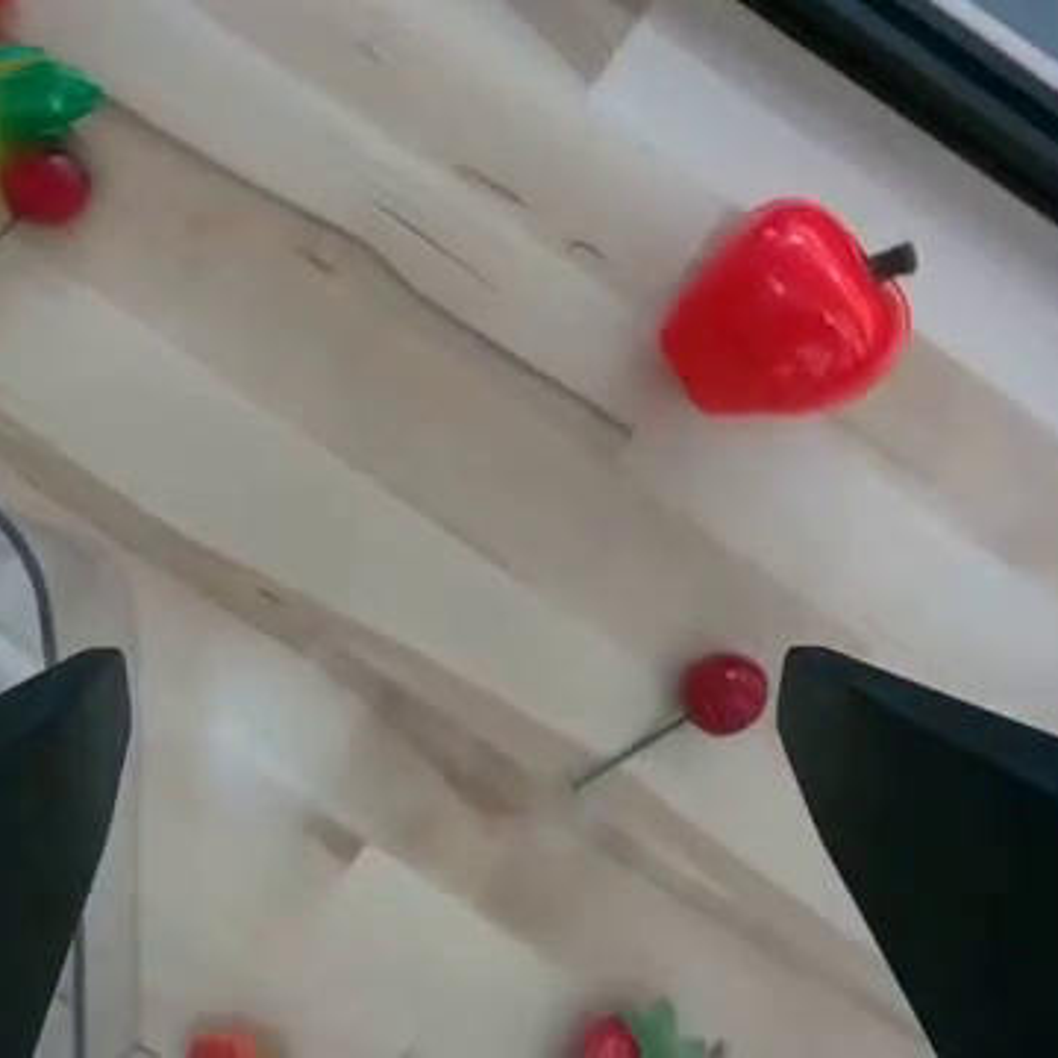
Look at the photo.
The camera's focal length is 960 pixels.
Query: Would the red fruit at 792,318 be narrow enough to fit between fingers spread 30 millimetres apart? Return a boolean.
Result: False
Query: Give the horizontal direction the red fruit at 792,318 has to move in to be centred in the image.
Result: Left
